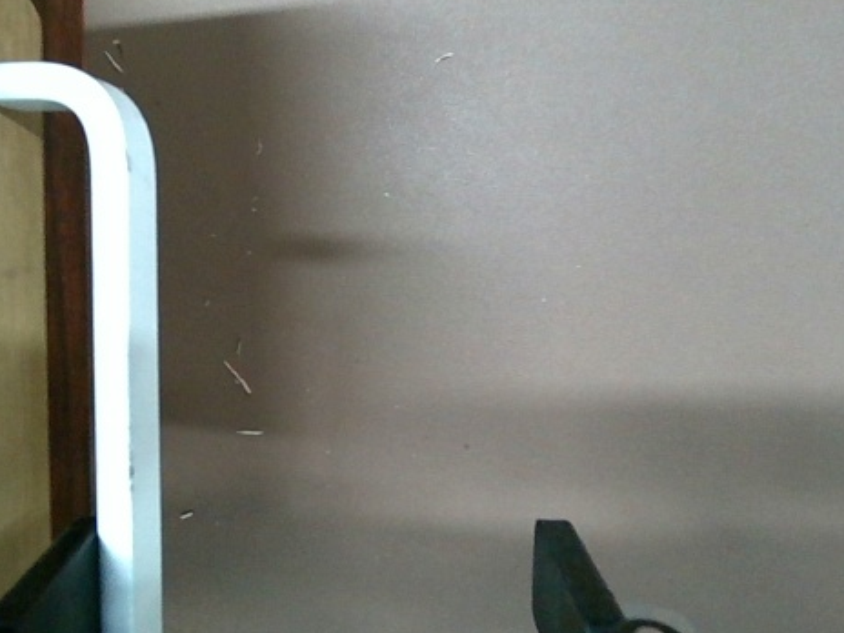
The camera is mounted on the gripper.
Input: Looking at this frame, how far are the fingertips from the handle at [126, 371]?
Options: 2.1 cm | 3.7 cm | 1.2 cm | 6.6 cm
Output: 6.6 cm
